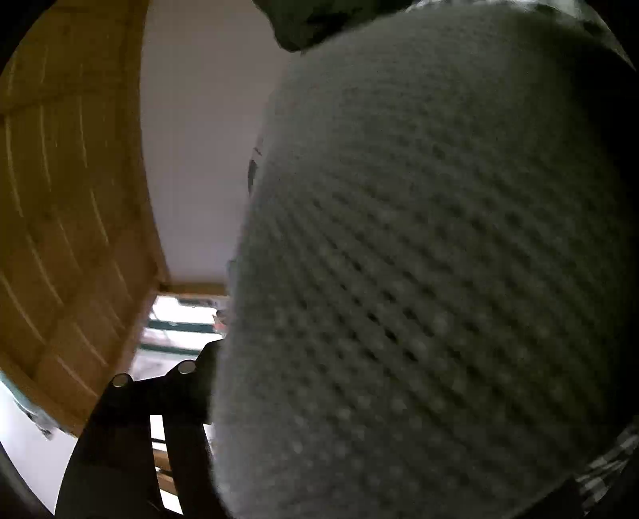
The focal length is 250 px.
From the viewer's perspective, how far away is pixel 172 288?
64.50 inches

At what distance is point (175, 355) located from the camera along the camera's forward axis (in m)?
2.219

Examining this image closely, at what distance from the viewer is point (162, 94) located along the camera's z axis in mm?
786

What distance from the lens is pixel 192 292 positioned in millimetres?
1596

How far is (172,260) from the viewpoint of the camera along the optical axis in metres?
1.411
